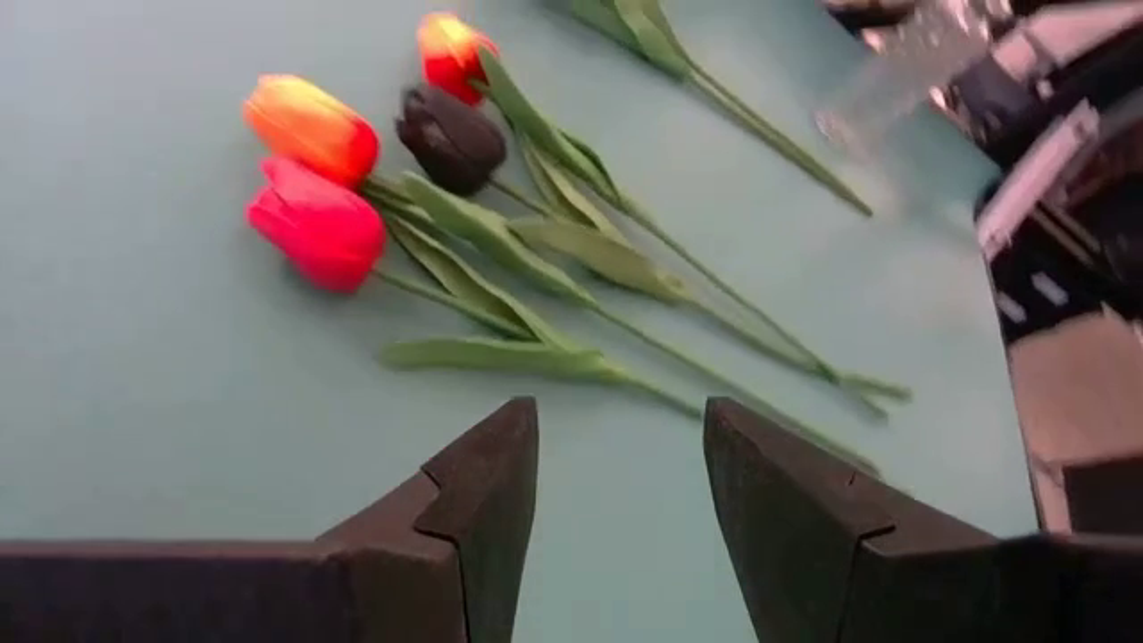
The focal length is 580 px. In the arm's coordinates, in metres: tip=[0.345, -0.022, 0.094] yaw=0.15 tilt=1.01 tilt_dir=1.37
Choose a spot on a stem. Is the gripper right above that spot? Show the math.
Stem: at (711, 88)
Where the gripper would land: (452, 539)
Error right in the picture: about 0.145 m
Error up in the picture: about 0.317 m
Picture right, in the arm's axes = (cos(yaw), sin(yaw)) = (cos(0.15), sin(0.15)) = (0.989, 0.149)
Picture up, in the arm's axes = (-sin(yaw), cos(yaw)) = (-0.149, 0.989)
Move = error right * picture right + error up * picture up = 0.145 * (0.989, 0.149) + 0.317 * (-0.149, 0.989) = (0.096, 0.335) m
New position = tip + move = (0.345, -0.022) + (0.096, 0.335) = (0.441, 0.313) m
Length of the move = sqrt(0.096^2 + 0.335^2) = 0.348 m
Lined up (within 0.02 m)? 0.348 >= 0.02, so no
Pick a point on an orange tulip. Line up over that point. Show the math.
Orange tulip: at (315, 133)
Where the gripper would land: (452, 539)
Error right in the picture: about -0.074 m
Error up in the picture: about 0.116 m
Picture right, in the arm's axes = (cos(yaw), sin(yaw)) = (cos(0.15), sin(0.15)) = (0.989, 0.149)
Picture up, in the arm's axes = (-sin(yaw), cos(yaw)) = (-0.149, 0.989)
Move = error right * picture right + error up * picture up = -0.074 * (0.989, 0.149) + 0.116 * (-0.149, 0.989) = (-0.090, 0.104) m
New position = tip + move = (0.345, -0.022) + (-0.090, 0.104) = (0.255, 0.082) m
Length of the move = sqrt((-0.090)^2 + 0.104^2) = 0.138 m
Lined up already (within 0.02 m)? 0.138 >= 0.02, so no
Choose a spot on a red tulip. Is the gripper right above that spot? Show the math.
Red tulip: at (315, 220)
Where the gripper would land: (452, 539)
Error right in the picture: about -0.066 m
Error up in the picture: about 0.085 m
Picture right, in the arm's axes = (cos(yaw), sin(yaw)) = (cos(0.15), sin(0.15)) = (0.989, 0.149)
Picture up, in the arm's axes = (-sin(yaw), cos(yaw)) = (-0.149, 0.989)
Move = error right * picture right + error up * picture up = -0.066 * (0.989, 0.149) + 0.085 * (-0.149, 0.989) = (-0.078, 0.074) m
New position = tip + move = (0.345, -0.022) + (-0.078, 0.074) = (0.267, 0.052) m
Length of the move = sqrt((-0.078)^2 + 0.074^2) = 0.108 m
Lined up (within 0.02 m)? 0.108 >= 0.02, so no
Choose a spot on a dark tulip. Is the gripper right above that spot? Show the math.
Dark tulip: at (454, 141)
Where the gripper would land: (452, 539)
Error right in the picture: about -0.027 m
Error up in the picture: about 0.142 m
Picture right, in the arm's axes = (cos(yaw), sin(yaw)) = (cos(0.15), sin(0.15)) = (0.989, 0.149)
Picture up, in the arm's axes = (-sin(yaw), cos(yaw)) = (-0.149, 0.989)
Move = error right * picture right + error up * picture up = -0.027 * (0.989, 0.149) + 0.142 * (-0.149, 0.989) = (-0.048, 0.136) m
New position = tip + move = (0.345, -0.022) + (-0.048, 0.136) = (0.297, 0.114) m
Length of the move = sqrt((-0.048)^2 + 0.136^2) = 0.144 m
Lined up (within 0.02 m)? 0.144 >= 0.02, so no
